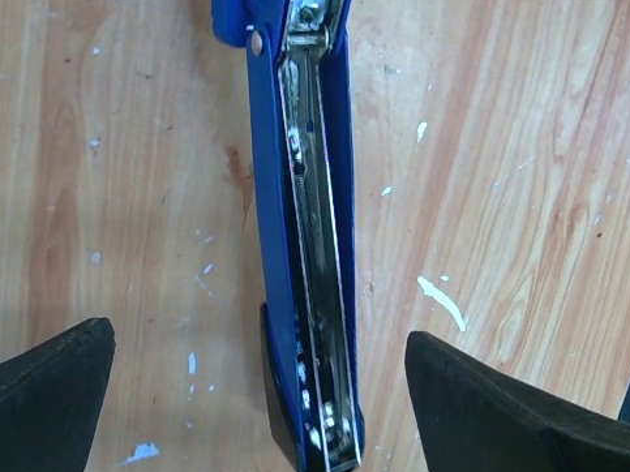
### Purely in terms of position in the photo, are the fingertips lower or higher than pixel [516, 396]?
Higher.

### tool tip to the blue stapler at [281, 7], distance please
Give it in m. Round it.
~0.09 m.

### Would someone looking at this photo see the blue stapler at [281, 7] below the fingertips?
No.

